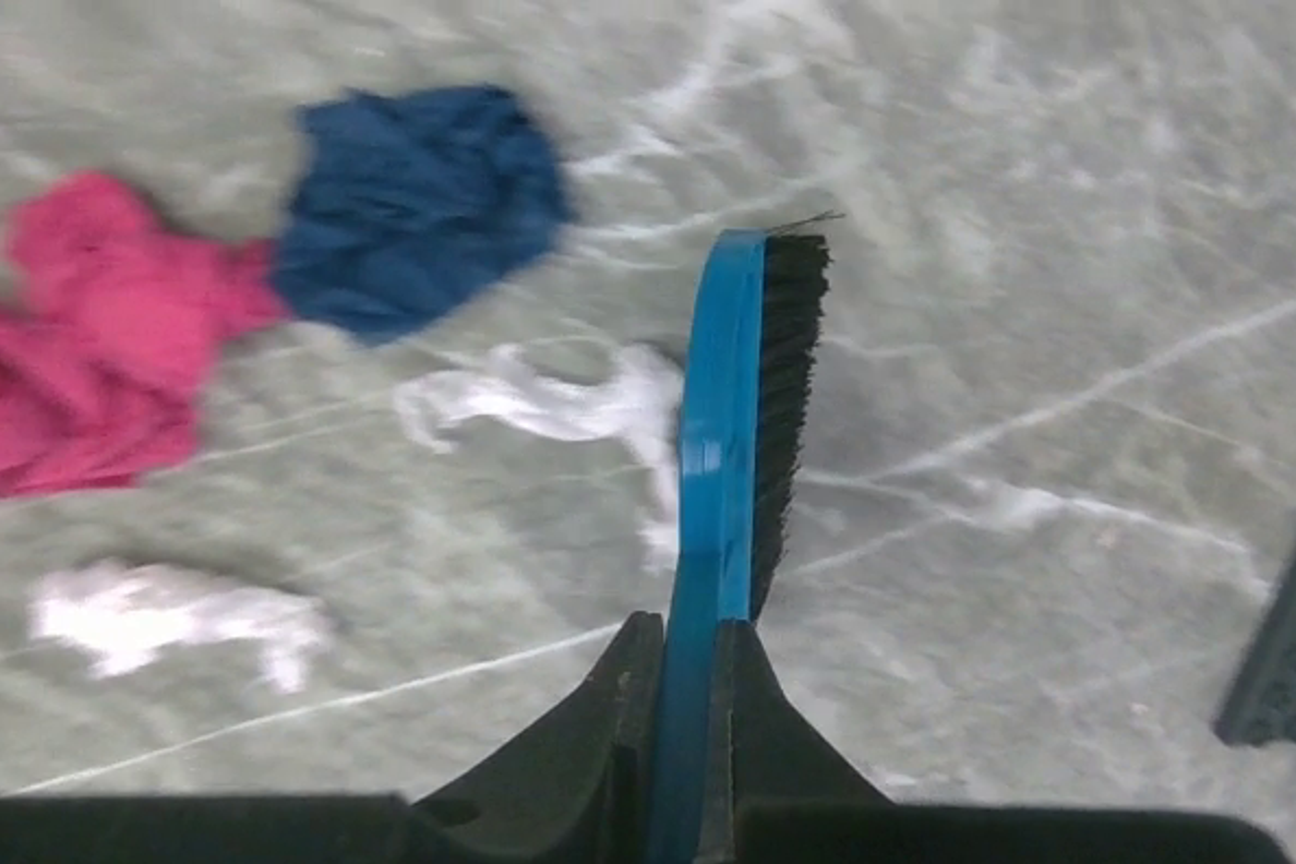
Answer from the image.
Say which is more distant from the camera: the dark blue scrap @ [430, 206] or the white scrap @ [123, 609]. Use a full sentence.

Between the dark blue scrap @ [430, 206] and the white scrap @ [123, 609], the more distant from the lens is the white scrap.

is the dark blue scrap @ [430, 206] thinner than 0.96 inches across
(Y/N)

N

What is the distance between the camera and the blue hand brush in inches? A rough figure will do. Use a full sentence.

The range from the camera to the blue hand brush is 8 inches.

